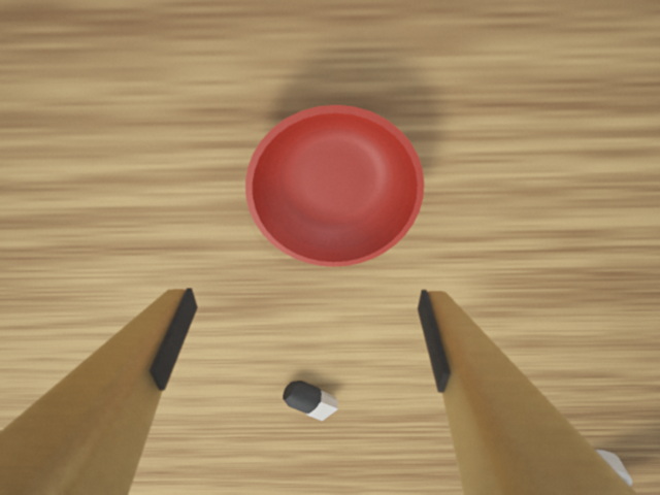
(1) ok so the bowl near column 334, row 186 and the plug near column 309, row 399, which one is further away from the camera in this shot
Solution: The plug
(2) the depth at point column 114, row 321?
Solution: ~24.1 centimeters
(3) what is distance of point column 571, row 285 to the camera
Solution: ~22.3 centimeters
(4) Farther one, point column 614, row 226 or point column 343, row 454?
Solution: Point column 343, row 454
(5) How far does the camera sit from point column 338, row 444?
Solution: ~33.5 centimeters
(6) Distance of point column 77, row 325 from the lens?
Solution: ~24.3 centimeters
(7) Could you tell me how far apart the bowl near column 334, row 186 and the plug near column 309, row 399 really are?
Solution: ~16.7 centimeters
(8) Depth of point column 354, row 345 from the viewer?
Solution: ~25.6 centimeters
